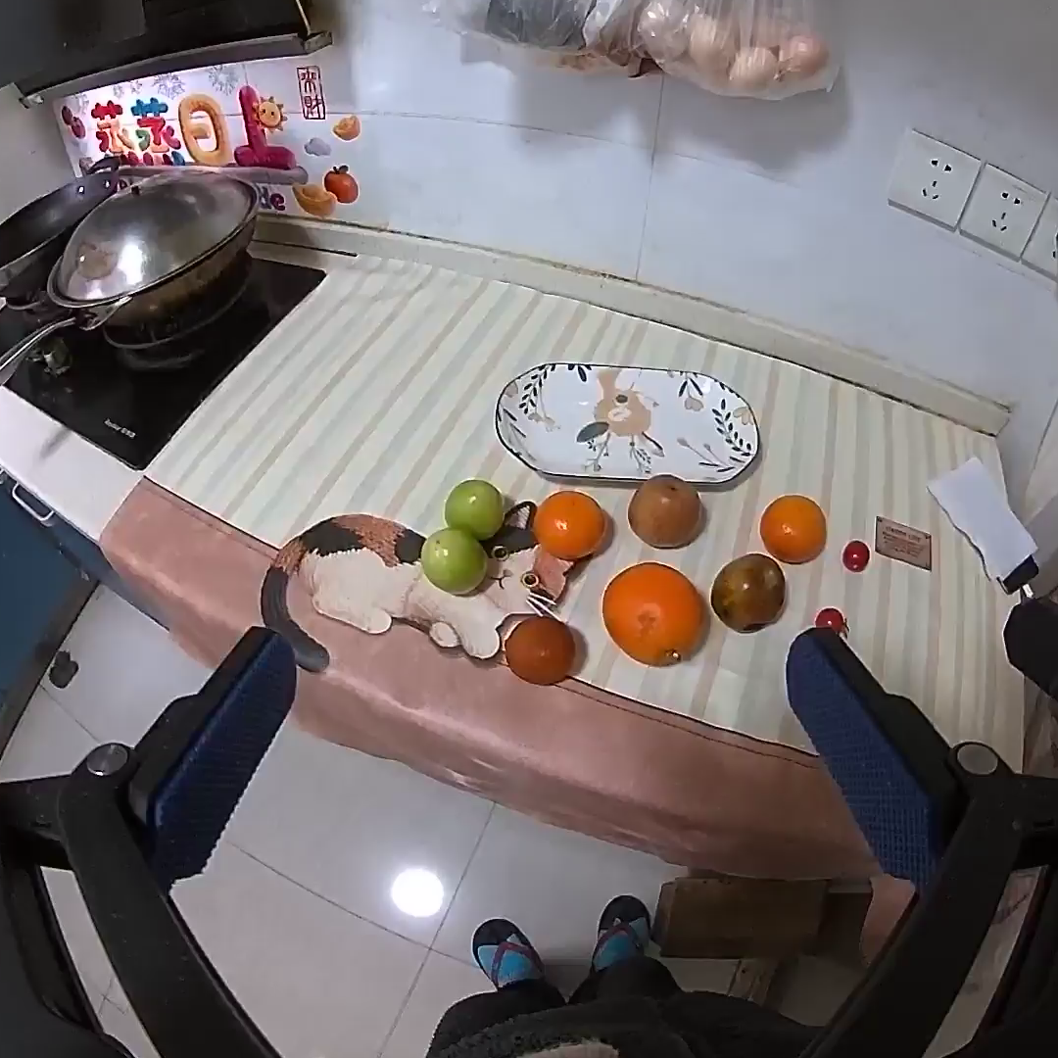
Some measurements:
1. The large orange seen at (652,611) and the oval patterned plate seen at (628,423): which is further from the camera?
the oval patterned plate
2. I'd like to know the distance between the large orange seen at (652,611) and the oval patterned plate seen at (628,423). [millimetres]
approximately 252mm
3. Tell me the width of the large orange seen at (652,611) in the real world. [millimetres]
approximately 77mm
